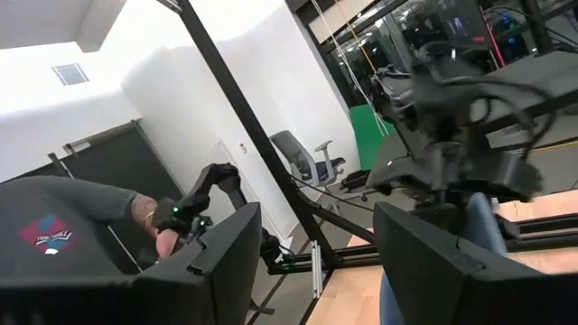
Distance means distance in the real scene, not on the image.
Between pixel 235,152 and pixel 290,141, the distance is 2.1 feet.
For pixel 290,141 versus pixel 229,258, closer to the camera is pixel 229,258.
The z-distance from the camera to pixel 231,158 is 10.9 feet.
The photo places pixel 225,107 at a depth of 10.8 feet.
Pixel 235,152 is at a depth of 11.1 feet.
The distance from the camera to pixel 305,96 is 12.1 feet.
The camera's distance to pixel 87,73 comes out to 9.7 feet.
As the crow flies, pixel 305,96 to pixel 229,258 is 12.2 feet.
